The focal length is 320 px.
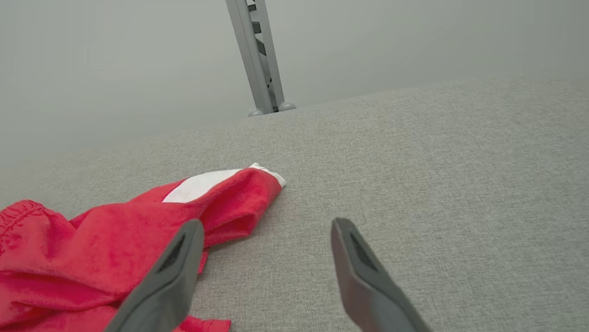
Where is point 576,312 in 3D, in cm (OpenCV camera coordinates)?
(14.5, 7.5, 16.5)

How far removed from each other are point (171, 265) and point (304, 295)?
129 millimetres

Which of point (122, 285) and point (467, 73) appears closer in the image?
point (122, 285)

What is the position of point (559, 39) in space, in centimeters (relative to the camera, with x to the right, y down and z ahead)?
(49.2, -23.4, 65.0)

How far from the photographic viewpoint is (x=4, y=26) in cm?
58.1

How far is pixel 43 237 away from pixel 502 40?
2.536 feet

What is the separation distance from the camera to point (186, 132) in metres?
0.423

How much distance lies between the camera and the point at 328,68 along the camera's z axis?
0.678 m

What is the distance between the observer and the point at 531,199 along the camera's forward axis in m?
0.228

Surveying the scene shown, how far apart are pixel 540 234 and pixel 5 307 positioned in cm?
34.7

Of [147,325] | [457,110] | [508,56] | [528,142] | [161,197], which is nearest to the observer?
[147,325]

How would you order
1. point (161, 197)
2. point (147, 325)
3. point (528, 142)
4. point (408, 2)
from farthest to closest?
point (408, 2)
point (528, 142)
point (161, 197)
point (147, 325)

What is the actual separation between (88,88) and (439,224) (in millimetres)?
731

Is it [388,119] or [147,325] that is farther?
[388,119]

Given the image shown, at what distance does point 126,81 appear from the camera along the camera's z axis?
2.168 ft

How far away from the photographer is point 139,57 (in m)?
0.635

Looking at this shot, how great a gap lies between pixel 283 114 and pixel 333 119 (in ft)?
0.233

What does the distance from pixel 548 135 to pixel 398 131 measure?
11.9cm

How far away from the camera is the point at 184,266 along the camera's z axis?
3.15 inches

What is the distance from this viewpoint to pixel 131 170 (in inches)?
13.94

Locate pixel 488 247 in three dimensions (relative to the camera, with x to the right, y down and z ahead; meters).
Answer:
(0.119, 0.051, 0.202)

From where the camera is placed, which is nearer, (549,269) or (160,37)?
(549,269)

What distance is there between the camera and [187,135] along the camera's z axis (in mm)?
414
